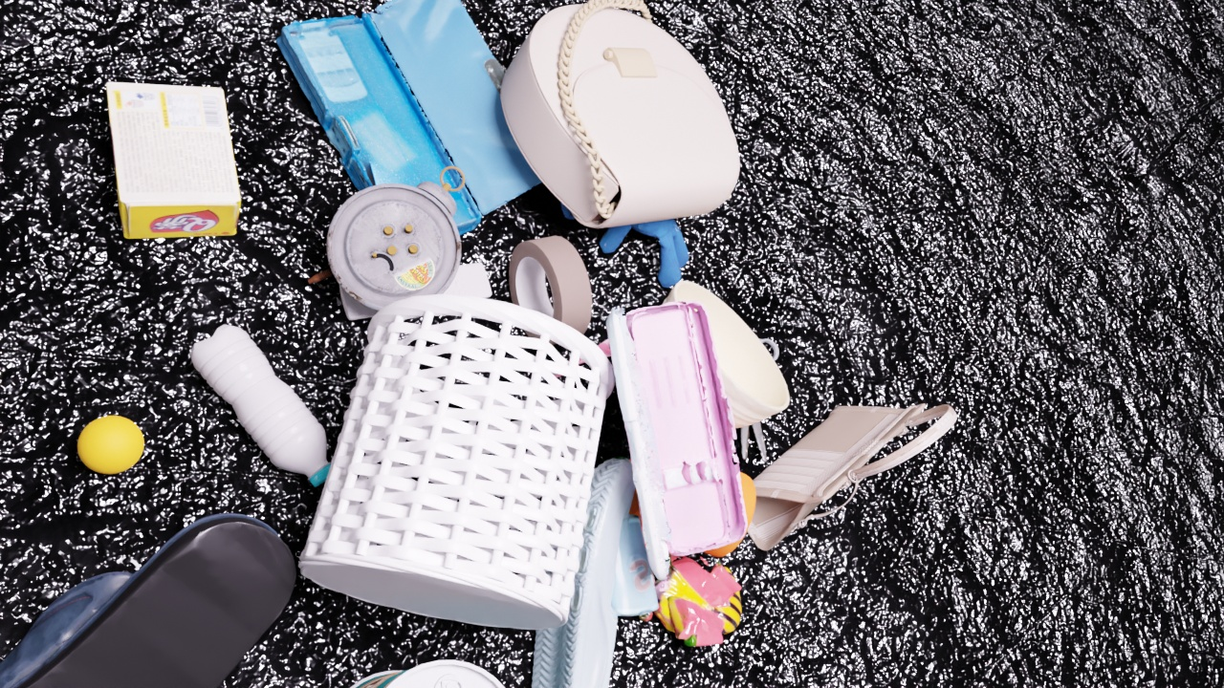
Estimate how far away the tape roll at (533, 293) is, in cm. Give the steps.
Edge pixels: (560, 236), (560, 321)
Actual size ~ 7.5 cm
Apparent size = 321 - 236 = 85 px
Focal length ~ 880 px
Distance = focal length * actual size / apparent size = 880 * 7.5 / 85 = 77.6 cm
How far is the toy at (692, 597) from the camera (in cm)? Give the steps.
Edge pixels: (690, 557), (690, 646)
Actual size ~ 7.6 cm
Apparent size = 646 - 557 = 89 px
Distance = focal length * actual size / apparent size = 880 * 7.6 / 89 = 75.1 cm
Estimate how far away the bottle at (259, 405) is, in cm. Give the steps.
Edge pixels: (209, 337), (325, 477)
Actual size ~ 13.7 cm
Apparent size = sqrt((325 - 209)**2 + (477 - 337)**2) = 182 px
Distance = focal length * actual size / apparent size = 880 * 13.7 / 182 = 66.2 cm
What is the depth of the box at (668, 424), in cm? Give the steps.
Edge pixels: (656, 306), (702, 553)
Actual size ~ 19.2 cm
Apparent size = sqrt((702 - 656)**2 + (553 - 306)**2) = 251 px
Distance = focal length * actual size / apparent size = 880 * 19.2 / 251 = 67.3 cm
